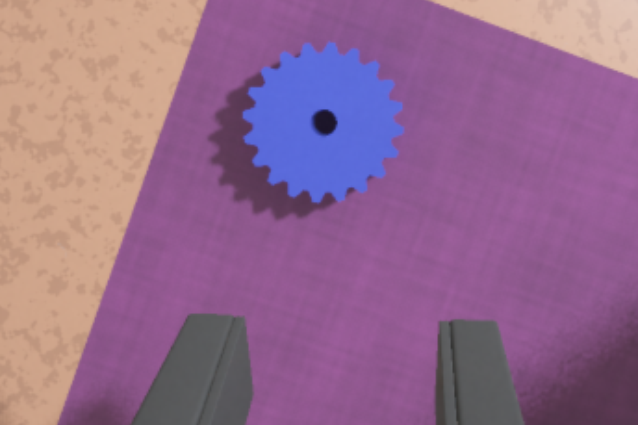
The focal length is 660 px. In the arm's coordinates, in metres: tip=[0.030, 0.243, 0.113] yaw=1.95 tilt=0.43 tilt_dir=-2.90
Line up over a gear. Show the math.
Gear: at (293, 121)
Going straight down, the gripper lands at: (351, 231)
Error right in the picture: about -0.020 m
Error up in the picture: about 0.040 m
Picture right, in the arm's axes = (cos(yaw), sin(yaw)) = (cos(1.95), sin(1.95)) = (-0.370, 0.929)
Picture up, in the arm's axes = (-sin(yaw), cos(yaw)) = (-0.929, -0.370)
Move = error right * picture right + error up * picture up = -0.020 * (-0.370, 0.929) + 0.040 * (-0.929, -0.370) = (-0.030, -0.033) m
Target = tip + move = (0.030, 0.243) + (-0.030, -0.033) = (0.000, 0.210) m
Distance to move = sqrt((-0.030)^2 + (-0.033)^2) = 0.045 m
Lined up before the move (within 0.02 m)? 0.045 >= 0.02, so no
